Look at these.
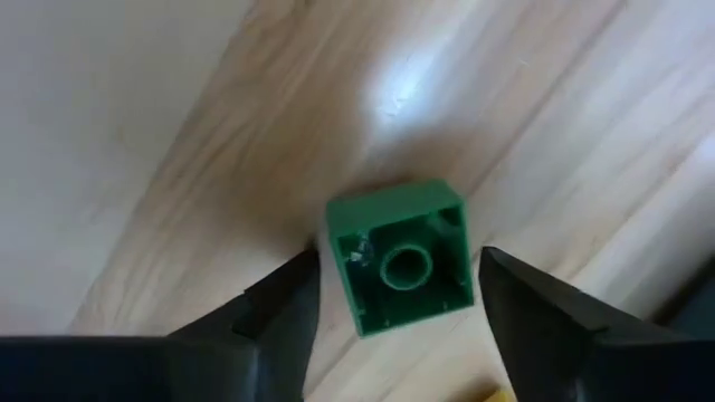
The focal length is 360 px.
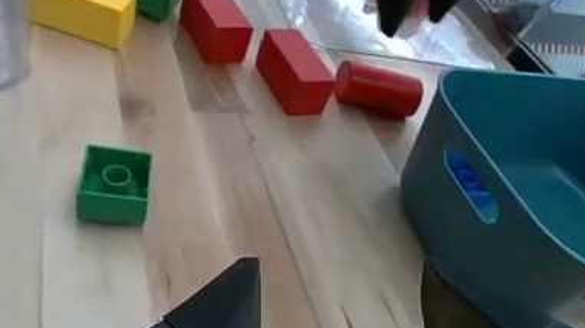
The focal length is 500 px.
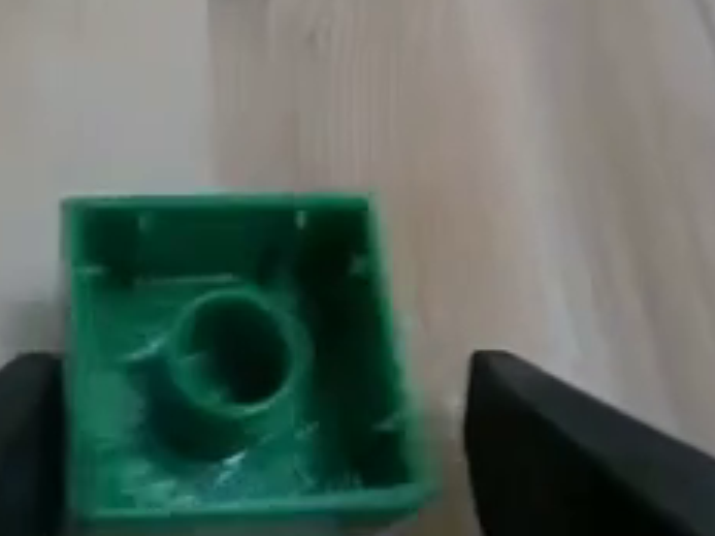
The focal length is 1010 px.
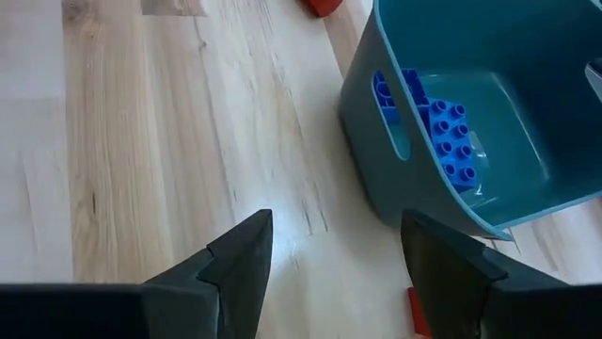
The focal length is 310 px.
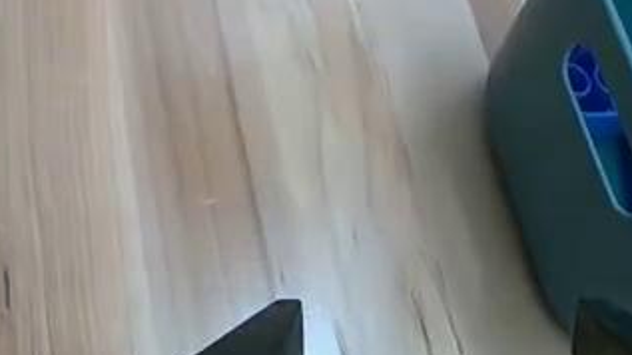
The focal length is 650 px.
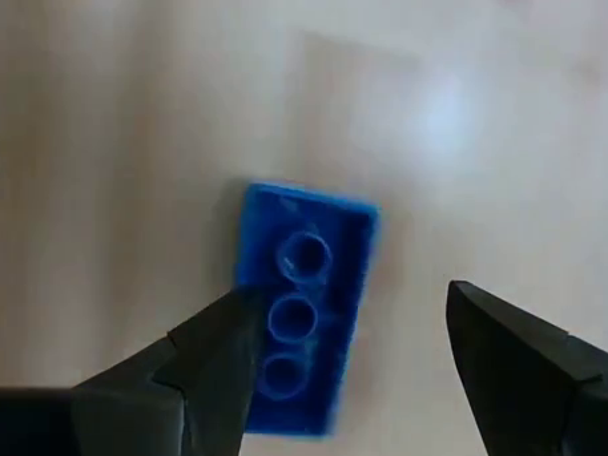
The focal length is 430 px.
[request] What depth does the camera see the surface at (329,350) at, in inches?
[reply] The camera is 4.4 inches from the surface at (329,350).
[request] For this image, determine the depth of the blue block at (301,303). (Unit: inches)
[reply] I'd say 4.2 inches.
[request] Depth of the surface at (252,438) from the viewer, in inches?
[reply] The surface at (252,438) sits about 5.2 inches away.
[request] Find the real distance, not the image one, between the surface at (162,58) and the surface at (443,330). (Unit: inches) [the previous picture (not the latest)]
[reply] It comes to 4.8 inches.
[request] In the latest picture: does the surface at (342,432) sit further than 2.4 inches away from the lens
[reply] yep
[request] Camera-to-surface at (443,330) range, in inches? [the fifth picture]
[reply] It's about 7.7 inches away.
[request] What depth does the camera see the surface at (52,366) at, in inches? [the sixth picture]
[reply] About 4.7 inches.
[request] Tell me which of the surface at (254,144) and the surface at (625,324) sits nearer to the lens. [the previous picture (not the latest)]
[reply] The surface at (625,324), it seems.
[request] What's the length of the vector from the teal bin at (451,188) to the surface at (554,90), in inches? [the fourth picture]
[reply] Just about 8.4 inches.
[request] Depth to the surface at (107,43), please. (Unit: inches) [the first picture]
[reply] Depth: 3.1 inches.
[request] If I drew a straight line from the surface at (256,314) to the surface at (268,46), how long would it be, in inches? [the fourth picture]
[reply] Looks like 7.5 inches.
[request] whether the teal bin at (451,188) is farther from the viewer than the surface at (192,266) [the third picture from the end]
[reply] yep
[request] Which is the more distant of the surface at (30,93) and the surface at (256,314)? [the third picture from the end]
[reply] The surface at (30,93) sits farther back.
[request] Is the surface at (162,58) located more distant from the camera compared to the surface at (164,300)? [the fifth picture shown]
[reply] yep
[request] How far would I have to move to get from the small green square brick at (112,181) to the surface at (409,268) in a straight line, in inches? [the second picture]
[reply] That's roughly 6.7 inches.
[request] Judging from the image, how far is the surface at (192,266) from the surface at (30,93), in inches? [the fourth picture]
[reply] That's roughly 6.7 inches.
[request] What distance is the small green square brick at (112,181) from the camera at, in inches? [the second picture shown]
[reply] Estimated at 9.7 inches.
